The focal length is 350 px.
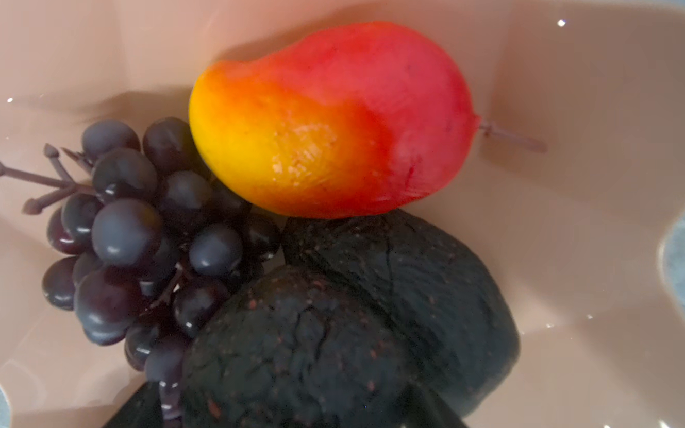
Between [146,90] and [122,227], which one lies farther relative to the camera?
[146,90]

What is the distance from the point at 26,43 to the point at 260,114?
7.3 centimetres

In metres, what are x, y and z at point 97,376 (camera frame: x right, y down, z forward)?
(-0.112, 0.069, 0.142)

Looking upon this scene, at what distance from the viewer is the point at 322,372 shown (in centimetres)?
8.0

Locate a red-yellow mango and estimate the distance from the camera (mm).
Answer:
(329, 120), 82 mm

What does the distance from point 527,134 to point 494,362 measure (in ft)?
0.20

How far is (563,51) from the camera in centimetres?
9.3

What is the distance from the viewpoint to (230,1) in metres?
0.10

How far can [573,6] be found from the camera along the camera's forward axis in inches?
3.43

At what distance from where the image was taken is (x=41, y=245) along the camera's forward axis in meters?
0.12

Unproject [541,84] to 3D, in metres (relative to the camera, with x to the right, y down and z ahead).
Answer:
(0.050, -0.032, 0.100)

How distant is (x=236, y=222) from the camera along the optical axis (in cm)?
12.2

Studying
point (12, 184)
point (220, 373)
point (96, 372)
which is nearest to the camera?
point (220, 373)

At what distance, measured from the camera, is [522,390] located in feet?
0.47

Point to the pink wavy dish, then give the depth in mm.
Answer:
[618,109], 96 mm

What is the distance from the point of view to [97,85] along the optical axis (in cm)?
10.3

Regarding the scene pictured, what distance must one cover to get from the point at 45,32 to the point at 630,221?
17.2cm

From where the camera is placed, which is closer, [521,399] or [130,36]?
[130,36]

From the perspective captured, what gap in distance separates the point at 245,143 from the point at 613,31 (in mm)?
87
